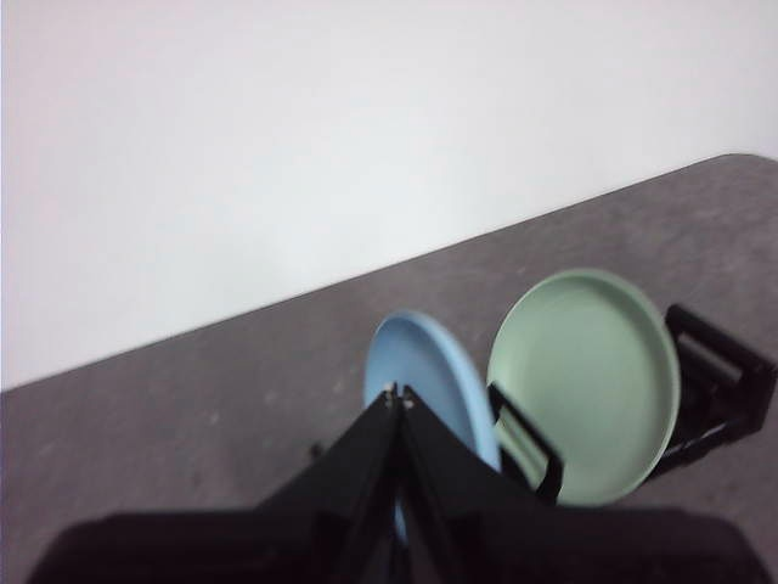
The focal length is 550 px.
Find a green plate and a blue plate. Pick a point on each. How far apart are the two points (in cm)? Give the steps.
Green plate: pixel (585, 359), depth ≈ 51.1 cm
Blue plate: pixel (415, 353), depth ≈ 47.4 cm
Difference in the image plane ≈ 15.8 cm
Depth difference = 51.1 - 47.4 = 3.7 cm
Distance = sqrt(difference in the image plane^2 + depth difference^2) = sqrt(15.8^2 + 3.7^2) = 16.2 cm
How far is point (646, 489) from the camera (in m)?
0.491
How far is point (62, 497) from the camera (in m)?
0.573
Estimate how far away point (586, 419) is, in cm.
49.6
